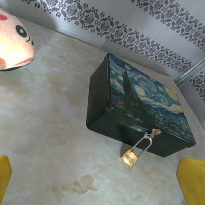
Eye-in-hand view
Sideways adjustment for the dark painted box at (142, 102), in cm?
Right 10.3 cm.
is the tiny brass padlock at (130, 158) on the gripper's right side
Yes.
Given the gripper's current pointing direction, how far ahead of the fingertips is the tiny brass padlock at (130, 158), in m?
Approx. 0.187 m.
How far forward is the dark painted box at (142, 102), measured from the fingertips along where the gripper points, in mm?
Approx. 251 mm.
